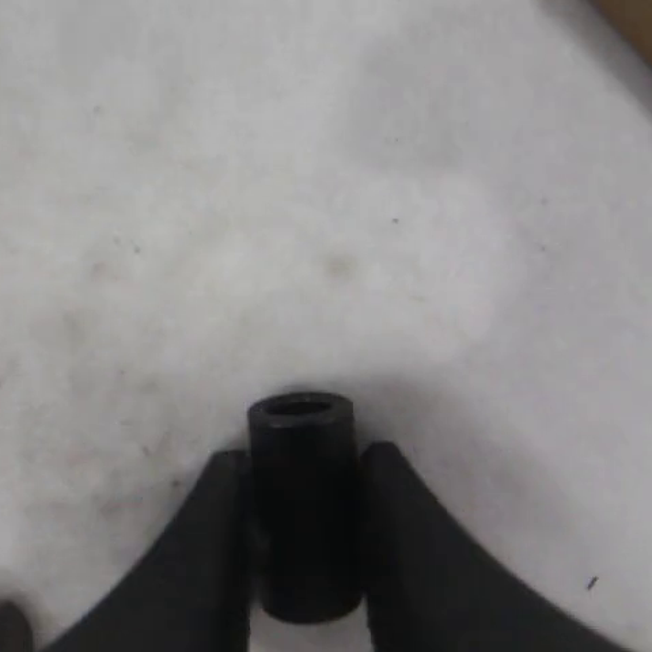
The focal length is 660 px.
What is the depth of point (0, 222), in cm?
10.9
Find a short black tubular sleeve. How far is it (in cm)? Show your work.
Pixel: (303, 523)
Endpoints: (300, 393), (312, 622)
Span in pixels = √((312 − 300)² + (622 − 393)²) = 229 px
Physical span ≈ 3.6 cm
Depth = focal length × physical span / span in pixels = 660 × 3.6 / 229 = 10.4 cm
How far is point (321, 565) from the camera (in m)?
0.10
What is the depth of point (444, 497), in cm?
11.9
